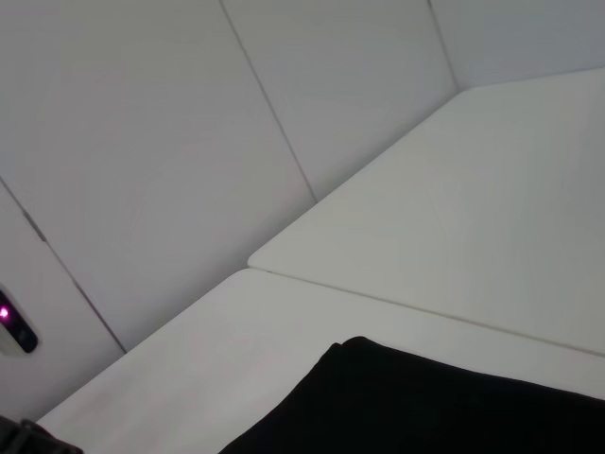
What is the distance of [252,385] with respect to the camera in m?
0.578

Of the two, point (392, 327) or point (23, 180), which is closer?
point (392, 327)

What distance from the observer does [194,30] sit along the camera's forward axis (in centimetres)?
81.5

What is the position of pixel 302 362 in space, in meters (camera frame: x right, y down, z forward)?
(-0.006, 0.135, 0.575)

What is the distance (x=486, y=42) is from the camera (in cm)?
101.3

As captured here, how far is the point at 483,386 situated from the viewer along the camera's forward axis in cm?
44.1

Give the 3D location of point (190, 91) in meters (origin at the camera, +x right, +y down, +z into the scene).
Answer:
(-0.169, -0.197, 0.823)

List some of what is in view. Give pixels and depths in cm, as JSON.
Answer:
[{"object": "black shirt", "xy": [424, 408], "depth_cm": 44.8}]

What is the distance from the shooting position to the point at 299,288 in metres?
0.717

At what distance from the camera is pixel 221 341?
2.246 ft

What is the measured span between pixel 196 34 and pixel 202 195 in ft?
0.749

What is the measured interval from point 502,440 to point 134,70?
2.094ft

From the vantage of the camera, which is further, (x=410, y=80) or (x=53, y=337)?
(x=410, y=80)

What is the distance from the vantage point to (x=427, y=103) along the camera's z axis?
3.572 ft

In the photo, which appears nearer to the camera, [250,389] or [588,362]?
[588,362]

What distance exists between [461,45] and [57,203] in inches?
29.16

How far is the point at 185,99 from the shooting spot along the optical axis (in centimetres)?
82.1

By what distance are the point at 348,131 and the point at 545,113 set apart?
0.314 m
